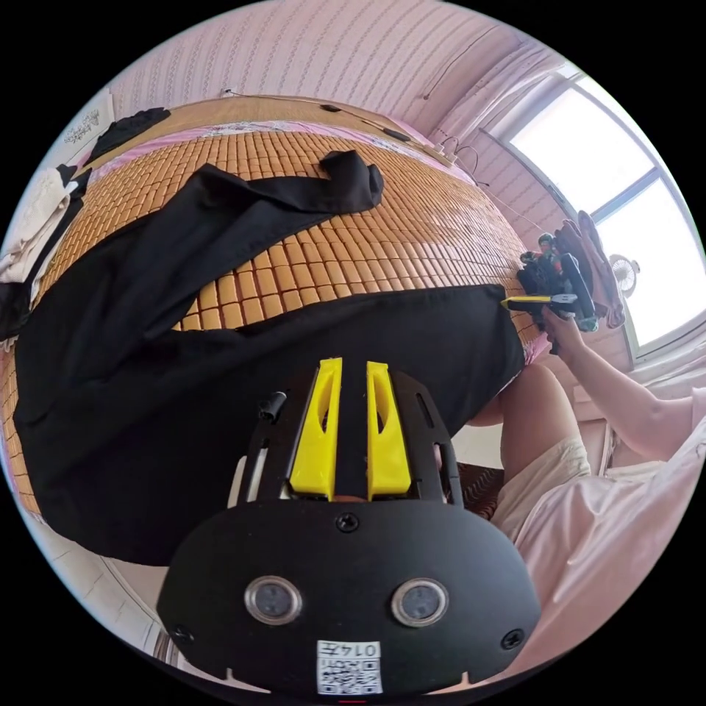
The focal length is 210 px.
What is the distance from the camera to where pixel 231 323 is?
195mm

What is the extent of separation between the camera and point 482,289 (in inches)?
14.71

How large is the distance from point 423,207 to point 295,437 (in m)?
0.578

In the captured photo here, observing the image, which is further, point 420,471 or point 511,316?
point 511,316

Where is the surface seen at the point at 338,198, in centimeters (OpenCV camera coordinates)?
(-2.9, -28.1, 29.6)

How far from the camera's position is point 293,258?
0.244 m

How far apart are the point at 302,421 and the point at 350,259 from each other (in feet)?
0.859

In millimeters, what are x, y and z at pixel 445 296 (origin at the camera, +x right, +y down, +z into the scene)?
(150, -106, 316)

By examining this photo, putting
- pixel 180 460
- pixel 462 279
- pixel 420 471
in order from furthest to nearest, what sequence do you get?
pixel 462 279 → pixel 180 460 → pixel 420 471

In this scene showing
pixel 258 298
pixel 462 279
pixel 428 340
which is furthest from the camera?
pixel 462 279

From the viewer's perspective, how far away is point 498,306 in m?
0.389

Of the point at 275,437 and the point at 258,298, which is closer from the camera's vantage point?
the point at 275,437

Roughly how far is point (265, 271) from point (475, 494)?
51.8 centimetres

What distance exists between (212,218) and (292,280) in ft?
0.517

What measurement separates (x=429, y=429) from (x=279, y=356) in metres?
0.162

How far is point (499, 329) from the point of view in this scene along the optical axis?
14.51 inches

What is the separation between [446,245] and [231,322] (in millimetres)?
442

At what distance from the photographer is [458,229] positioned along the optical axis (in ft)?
1.511

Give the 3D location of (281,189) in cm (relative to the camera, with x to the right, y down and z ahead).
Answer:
(-12.3, -28.4, 26.1)

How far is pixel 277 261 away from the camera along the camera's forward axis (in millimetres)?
235

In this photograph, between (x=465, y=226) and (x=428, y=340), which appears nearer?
(x=428, y=340)

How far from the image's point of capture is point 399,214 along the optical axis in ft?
1.210

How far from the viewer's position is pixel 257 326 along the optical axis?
0.635 feet
